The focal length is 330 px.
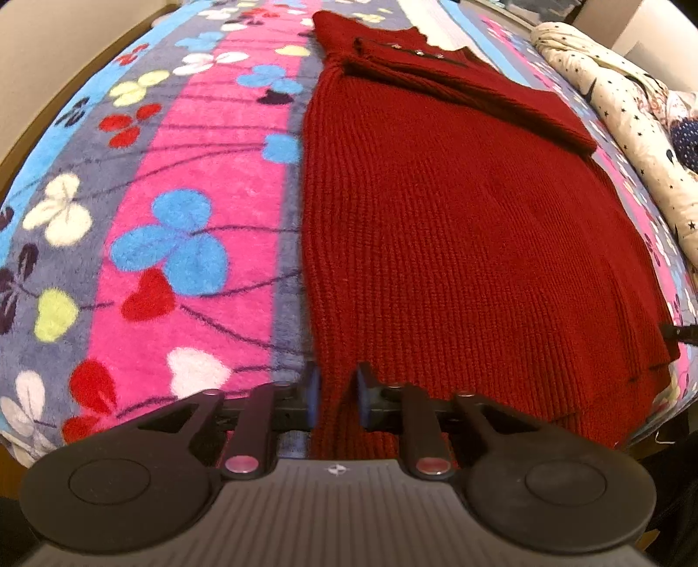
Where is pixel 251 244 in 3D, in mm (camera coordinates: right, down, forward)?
(-53, -29, 186)

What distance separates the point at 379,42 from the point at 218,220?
1.118 feet

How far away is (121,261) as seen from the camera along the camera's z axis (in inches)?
6.28

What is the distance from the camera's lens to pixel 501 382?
17.5 cm

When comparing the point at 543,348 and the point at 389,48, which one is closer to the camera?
the point at 543,348

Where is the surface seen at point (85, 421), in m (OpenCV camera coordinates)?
(-0.130, 0.066, 0.118)

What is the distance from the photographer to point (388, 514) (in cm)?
4.7

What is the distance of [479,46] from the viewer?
1.961ft

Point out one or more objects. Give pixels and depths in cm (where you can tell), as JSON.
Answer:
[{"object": "dark red knitted sweater", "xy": [458, 227], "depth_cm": 22.0}, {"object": "fleece blanket", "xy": [174, 217], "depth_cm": 18.1}, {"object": "cream star-print quilt", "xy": [632, 122]}]

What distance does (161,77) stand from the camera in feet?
0.81

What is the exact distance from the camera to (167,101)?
9.06 inches

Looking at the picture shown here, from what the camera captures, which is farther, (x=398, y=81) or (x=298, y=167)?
(x=398, y=81)

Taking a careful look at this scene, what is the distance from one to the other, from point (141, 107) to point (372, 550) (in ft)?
1.09

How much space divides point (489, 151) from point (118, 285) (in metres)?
0.34

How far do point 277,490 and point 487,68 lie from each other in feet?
2.13

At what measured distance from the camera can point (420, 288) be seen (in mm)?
189

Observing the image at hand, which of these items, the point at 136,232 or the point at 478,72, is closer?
the point at 136,232

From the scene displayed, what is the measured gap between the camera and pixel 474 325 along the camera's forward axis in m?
0.19
